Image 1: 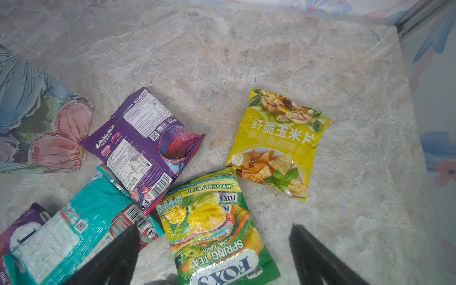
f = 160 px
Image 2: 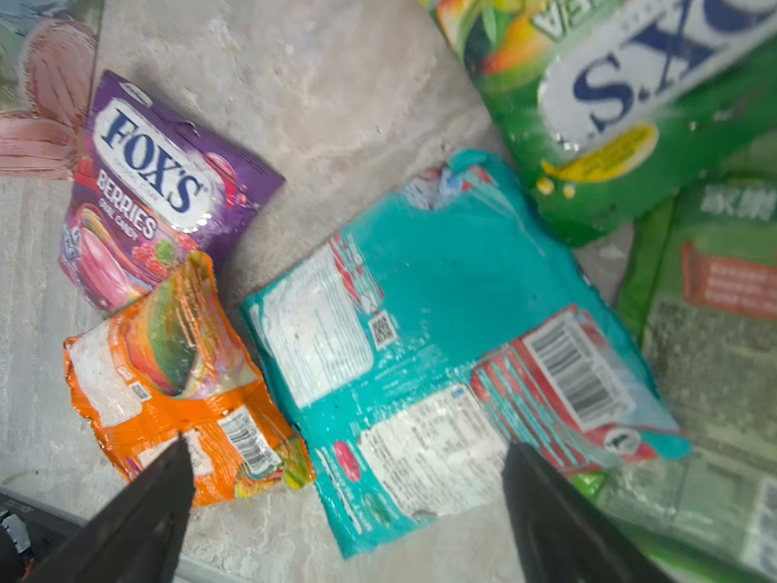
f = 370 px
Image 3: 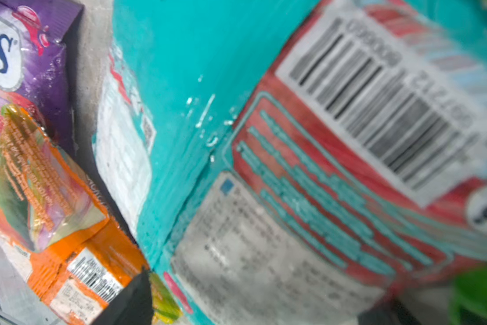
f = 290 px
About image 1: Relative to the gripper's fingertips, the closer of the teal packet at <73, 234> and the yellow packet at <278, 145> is the yellow packet.
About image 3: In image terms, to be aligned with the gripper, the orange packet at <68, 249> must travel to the right.
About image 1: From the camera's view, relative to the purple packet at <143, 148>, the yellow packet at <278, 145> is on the right.
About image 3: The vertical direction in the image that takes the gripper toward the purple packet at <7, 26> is up.
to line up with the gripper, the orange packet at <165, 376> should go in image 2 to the right.
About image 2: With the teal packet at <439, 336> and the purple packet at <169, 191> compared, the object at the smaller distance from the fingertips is the teal packet.
